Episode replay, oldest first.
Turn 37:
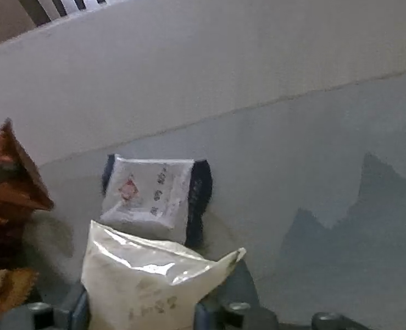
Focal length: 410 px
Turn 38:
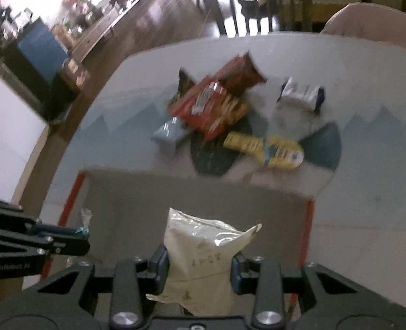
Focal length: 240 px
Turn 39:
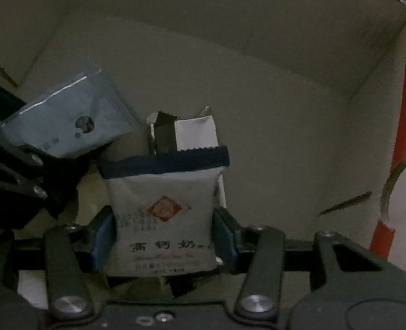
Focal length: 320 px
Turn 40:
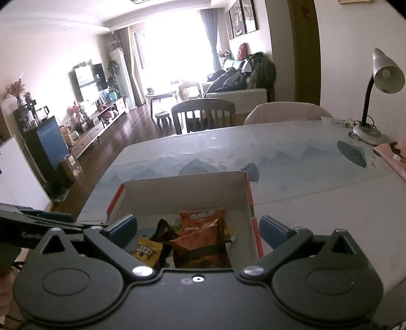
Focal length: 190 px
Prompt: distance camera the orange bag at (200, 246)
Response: Approx. 250 mm.

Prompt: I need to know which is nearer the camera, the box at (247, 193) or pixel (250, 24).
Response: The box at (247, 193).

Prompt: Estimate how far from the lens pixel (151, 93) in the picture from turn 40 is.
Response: Approx. 3403 mm.

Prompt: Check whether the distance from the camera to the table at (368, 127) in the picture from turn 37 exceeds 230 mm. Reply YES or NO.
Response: YES.

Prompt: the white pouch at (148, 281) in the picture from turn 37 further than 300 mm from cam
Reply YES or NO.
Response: NO.

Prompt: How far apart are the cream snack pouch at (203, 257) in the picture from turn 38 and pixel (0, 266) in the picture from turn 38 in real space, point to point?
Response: Approx. 130 mm.

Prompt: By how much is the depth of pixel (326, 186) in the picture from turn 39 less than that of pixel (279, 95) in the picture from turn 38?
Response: 191 mm.

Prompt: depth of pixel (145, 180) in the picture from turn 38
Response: Approx. 260 mm.

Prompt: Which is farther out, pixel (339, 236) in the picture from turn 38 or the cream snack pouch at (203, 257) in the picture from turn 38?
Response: Pixel (339, 236) in the picture from turn 38.

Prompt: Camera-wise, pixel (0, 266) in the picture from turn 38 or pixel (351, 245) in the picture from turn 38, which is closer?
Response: Pixel (0, 266) in the picture from turn 38.

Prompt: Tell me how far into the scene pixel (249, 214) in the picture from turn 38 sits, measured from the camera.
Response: Approx. 260 mm.

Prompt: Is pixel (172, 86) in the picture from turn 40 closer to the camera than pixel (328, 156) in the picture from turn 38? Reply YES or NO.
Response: NO.

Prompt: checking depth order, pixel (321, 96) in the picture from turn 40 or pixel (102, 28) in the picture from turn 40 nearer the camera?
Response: Pixel (321, 96) in the picture from turn 40.

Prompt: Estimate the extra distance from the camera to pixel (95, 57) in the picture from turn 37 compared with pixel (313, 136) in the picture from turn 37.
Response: Approx. 77 mm.

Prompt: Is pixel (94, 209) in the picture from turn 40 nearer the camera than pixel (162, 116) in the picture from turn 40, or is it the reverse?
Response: Pixel (94, 209) in the picture from turn 40.

